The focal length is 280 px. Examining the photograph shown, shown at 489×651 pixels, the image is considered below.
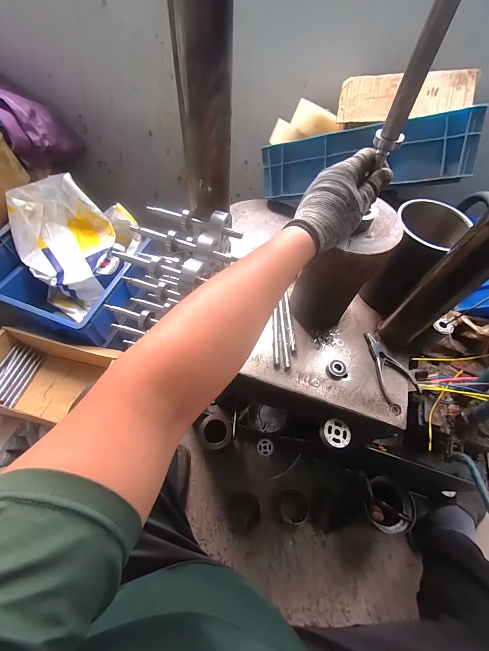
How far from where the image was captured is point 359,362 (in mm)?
539

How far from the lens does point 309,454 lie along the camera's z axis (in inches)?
33.18

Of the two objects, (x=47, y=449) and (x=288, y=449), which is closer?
(x=47, y=449)

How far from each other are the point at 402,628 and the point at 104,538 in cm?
47.2

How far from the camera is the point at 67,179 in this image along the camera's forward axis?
0.810 metres

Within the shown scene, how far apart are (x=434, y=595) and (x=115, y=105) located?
149.7 cm

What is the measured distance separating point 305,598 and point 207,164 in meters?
0.965

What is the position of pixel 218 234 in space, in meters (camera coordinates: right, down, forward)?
(-0.039, -0.136, 0.417)

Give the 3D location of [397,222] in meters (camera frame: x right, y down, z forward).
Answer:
(0.230, -0.155, 0.421)

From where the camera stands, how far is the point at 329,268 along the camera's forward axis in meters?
0.428

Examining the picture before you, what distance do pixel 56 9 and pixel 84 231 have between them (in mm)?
607

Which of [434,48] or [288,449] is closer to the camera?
[434,48]

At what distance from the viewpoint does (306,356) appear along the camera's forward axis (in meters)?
0.539

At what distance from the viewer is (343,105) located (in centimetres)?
58.6

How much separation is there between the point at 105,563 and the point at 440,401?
66.2 cm

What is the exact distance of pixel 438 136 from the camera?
0.531 m

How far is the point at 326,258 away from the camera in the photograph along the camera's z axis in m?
0.409

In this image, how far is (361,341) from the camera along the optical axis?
56.3 cm

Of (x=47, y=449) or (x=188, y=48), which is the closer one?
(x=47, y=449)

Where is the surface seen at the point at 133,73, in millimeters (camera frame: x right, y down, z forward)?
(-343, -779, 863)

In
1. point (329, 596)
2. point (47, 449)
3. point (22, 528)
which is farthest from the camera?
point (329, 596)

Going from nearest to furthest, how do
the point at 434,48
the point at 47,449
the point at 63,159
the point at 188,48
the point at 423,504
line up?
the point at 47,449
the point at 434,48
the point at 188,48
the point at 423,504
the point at 63,159

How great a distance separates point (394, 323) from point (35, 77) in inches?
52.08
